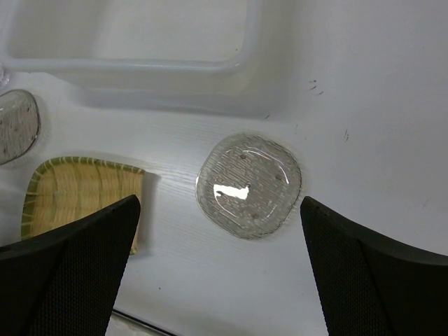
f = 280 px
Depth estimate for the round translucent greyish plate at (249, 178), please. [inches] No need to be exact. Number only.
16
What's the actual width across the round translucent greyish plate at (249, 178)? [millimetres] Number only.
147
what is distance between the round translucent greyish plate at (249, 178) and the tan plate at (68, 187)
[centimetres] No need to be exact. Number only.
31
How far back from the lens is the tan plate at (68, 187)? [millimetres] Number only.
464
